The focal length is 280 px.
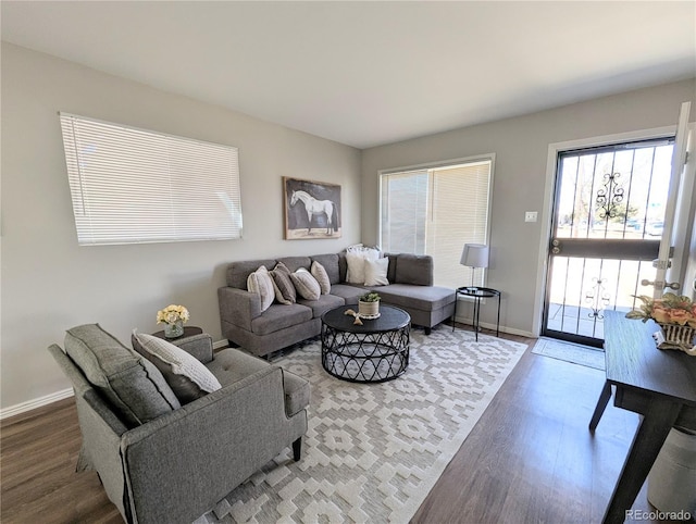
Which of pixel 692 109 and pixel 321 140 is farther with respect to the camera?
pixel 321 140

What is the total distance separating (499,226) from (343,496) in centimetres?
315

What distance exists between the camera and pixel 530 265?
10.5 ft

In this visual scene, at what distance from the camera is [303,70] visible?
2189 millimetres

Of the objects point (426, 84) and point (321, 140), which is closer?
point (426, 84)

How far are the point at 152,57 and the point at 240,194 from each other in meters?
1.35

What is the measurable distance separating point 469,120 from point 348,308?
101 inches

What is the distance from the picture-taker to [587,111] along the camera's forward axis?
2.75 meters

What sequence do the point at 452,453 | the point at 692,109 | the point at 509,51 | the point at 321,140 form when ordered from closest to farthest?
the point at 452,453
the point at 509,51
the point at 692,109
the point at 321,140

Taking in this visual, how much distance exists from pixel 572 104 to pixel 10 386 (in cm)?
533

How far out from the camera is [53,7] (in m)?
1.54

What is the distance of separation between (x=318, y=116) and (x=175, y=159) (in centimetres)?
154

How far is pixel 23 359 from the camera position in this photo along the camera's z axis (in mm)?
2035

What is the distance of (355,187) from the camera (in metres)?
4.58

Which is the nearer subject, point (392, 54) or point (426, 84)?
point (392, 54)

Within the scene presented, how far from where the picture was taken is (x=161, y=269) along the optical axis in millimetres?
2637

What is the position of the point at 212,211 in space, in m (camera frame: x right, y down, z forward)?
(-1.41, -0.53, 2.93)

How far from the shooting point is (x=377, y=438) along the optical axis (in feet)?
5.74

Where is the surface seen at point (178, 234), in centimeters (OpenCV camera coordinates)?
(-163, -27, 272)

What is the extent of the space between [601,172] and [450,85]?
1.83 meters

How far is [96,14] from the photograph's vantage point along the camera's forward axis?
5.27ft

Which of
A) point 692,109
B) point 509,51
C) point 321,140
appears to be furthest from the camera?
point 321,140

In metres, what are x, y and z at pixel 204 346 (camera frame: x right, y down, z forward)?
(-0.94, 0.55, 1.85)
